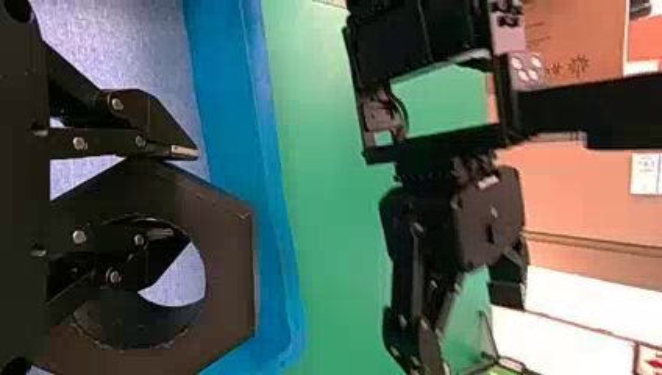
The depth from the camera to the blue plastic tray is 28.7 centimetres.
